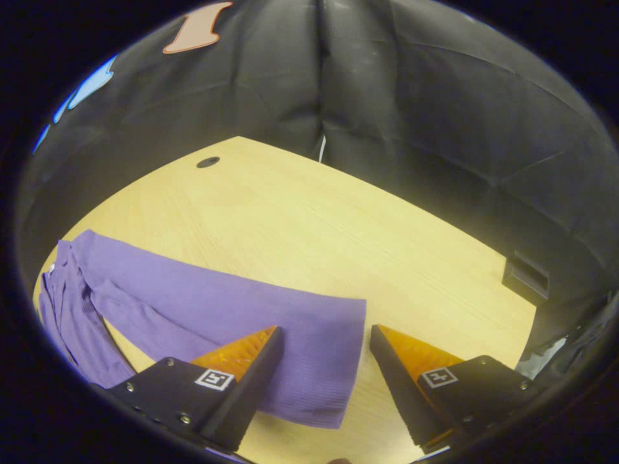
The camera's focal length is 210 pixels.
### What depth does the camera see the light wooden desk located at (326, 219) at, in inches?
9.1 inches

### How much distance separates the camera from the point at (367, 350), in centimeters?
12.5 centimeters

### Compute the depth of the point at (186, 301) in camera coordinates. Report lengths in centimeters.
15.5 centimeters

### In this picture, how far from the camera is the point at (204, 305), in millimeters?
154 millimeters

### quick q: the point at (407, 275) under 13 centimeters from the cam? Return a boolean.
False

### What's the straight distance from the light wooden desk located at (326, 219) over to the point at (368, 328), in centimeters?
13.8 centimeters

